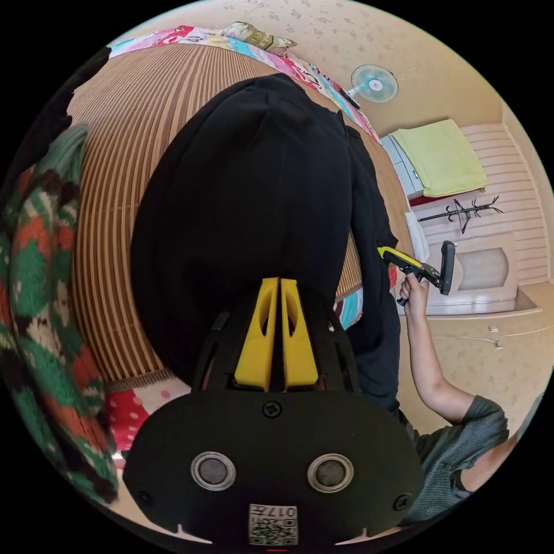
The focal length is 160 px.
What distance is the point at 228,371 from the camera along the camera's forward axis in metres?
0.063

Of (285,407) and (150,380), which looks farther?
(150,380)

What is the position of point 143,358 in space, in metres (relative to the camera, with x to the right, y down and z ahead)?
(-0.111, 0.061, 0.095)

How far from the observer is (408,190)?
1.278 m

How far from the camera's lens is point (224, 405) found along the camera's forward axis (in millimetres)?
45

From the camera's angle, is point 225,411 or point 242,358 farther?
point 242,358

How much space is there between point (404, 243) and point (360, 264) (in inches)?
21.43

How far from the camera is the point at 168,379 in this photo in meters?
0.105

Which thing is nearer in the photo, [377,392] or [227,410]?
[227,410]

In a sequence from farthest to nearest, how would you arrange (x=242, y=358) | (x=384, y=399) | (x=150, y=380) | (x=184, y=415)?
(x=384, y=399), (x=150, y=380), (x=242, y=358), (x=184, y=415)

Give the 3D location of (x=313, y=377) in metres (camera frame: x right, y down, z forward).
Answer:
(0.014, 0.040, 0.062)

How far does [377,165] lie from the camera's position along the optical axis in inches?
21.87

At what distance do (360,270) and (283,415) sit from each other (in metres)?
0.314

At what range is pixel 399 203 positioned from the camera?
67.4cm

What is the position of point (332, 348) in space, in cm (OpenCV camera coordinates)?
(2.6, 3.2, 7.3)

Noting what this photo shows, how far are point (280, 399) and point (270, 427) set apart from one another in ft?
0.035

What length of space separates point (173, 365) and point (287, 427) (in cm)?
11.3

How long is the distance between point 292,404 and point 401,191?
1.249 meters

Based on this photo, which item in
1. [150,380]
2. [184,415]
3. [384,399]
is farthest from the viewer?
[384,399]

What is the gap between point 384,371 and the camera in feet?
1.259

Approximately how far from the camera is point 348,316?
0.270 meters

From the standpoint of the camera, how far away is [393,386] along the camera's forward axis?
1.183 feet
